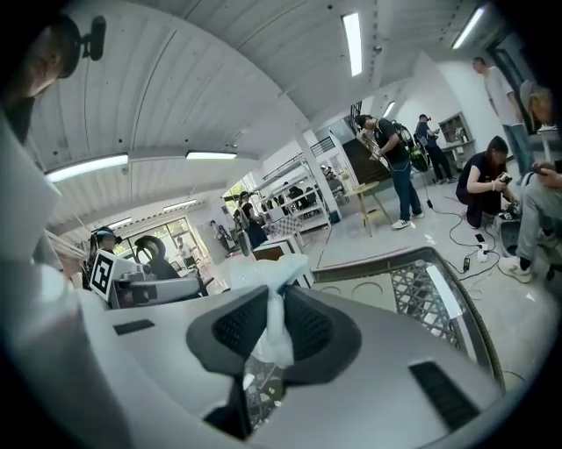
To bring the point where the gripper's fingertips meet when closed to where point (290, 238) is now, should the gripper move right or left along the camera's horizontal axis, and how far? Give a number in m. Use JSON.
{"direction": "right", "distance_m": 0.043}

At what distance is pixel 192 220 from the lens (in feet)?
16.442

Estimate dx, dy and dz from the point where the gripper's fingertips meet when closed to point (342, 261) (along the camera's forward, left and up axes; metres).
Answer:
(1.524, -0.839, -0.477)

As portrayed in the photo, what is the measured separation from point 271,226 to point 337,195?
2648 mm

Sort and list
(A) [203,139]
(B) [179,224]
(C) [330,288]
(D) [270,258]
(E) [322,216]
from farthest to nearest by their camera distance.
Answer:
1. (B) [179,224]
2. (E) [322,216]
3. (A) [203,139]
4. (D) [270,258]
5. (C) [330,288]

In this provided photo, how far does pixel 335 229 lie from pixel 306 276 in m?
2.638

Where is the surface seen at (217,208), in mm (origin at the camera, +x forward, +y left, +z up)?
(5684, 2827, 630)

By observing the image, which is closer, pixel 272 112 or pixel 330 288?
pixel 330 288

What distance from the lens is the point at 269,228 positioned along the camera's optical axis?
8.191ft

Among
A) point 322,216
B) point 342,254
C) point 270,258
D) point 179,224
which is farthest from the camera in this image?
point 179,224

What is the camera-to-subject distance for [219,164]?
335.2cm

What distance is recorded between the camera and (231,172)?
4.206 metres

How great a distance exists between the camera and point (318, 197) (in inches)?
116.35

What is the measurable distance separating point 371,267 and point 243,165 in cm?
451.3

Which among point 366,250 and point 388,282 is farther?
point 366,250

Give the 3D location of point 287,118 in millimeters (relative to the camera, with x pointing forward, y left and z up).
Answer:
(2697, -192, 2476)

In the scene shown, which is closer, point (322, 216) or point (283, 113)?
point (283, 113)

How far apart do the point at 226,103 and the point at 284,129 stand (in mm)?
1893

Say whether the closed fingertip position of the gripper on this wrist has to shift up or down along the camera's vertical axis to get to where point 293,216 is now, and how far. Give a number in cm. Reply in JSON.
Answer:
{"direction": "up", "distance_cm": 17.6}

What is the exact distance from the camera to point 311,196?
3732mm

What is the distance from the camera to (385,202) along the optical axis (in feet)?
8.909

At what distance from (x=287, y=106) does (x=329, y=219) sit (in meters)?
2.835

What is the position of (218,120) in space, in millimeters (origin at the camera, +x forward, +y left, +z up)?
(1904, 1097, 1822)

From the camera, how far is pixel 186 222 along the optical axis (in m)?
4.964

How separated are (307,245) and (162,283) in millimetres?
2751

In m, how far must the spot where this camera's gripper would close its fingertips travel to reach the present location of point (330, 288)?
0.331

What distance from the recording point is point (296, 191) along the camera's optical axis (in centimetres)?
390.8
